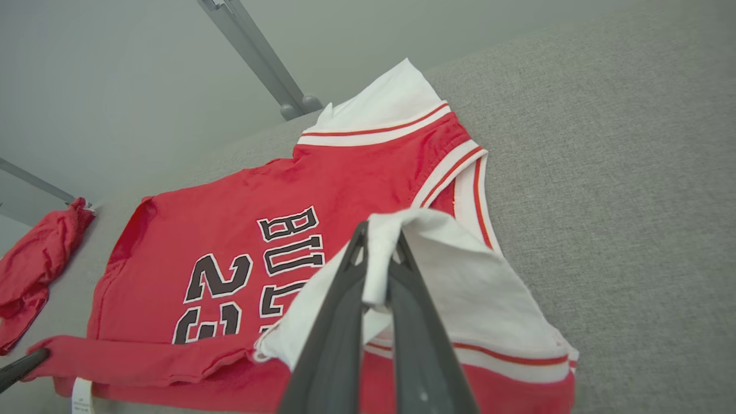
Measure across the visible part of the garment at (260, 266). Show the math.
Real size ≈ 39.6 cm
Opposite edges: (93, 388), (459, 123)
Apparent size = √((459 - 93)² + (388 - 123)²) = 452 px
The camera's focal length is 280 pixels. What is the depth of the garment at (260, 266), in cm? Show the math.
Depth = focal length · real size / apparent size = 280 · 39.6 / 452 = 24.5 cm
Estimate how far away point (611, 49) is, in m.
0.250
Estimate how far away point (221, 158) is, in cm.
40.3
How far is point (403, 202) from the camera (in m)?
0.225
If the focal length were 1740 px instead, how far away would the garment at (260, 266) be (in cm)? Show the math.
Depth = focal length · real size / apparent size = 1740 · 39.6 / 452 = 152.4 cm
